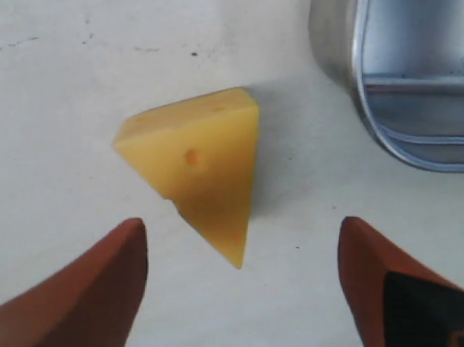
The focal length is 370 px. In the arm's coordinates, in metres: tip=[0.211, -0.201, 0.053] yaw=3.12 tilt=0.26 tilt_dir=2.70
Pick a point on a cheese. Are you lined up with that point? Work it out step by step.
Cheese: pixel (198, 160)
Going straight down, the gripper lands at: (229, 207)
Gap right in the image ~ -0.010 m
Gap up in the image ~ 0.021 m
Image right, in the arm's axes = (cos(yaw), sin(yaw)) = (cos(3.12), sin(3.12)) = (-1.000, 0.022)
Image up, in the arm's axes = (-sin(yaw), cos(yaw)) = (-0.022, -1.000)
Move = gap right * image right + gap up * image up = -0.010 * (-1.000, 0.022) + 0.021 * (-0.022, -1.000) = (0.010, -0.021) m
Goal = tip + move = (0.211, -0.201) + (0.010, -0.021) = (0.221, -0.222) m
Length of the move = sqrt(0.010**2 + (-0.021)**2) = 0.023 m
Lined up (within 0.02 m)? 0.023 >= 0.02, so no
